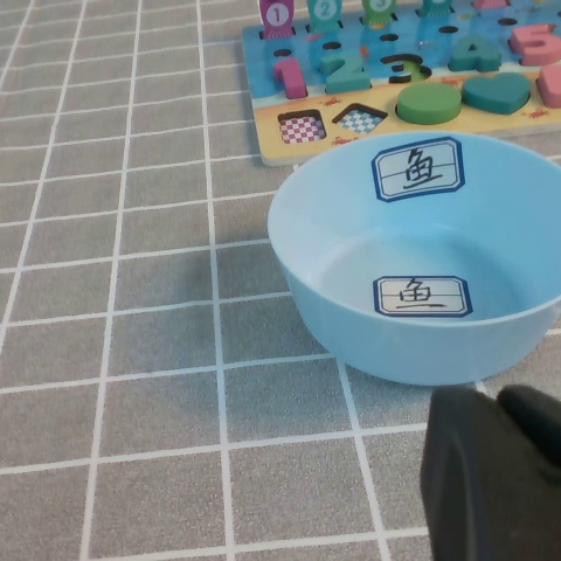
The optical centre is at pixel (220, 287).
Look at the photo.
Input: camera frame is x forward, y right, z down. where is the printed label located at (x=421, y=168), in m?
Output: (0.352, 0.099, -0.059)
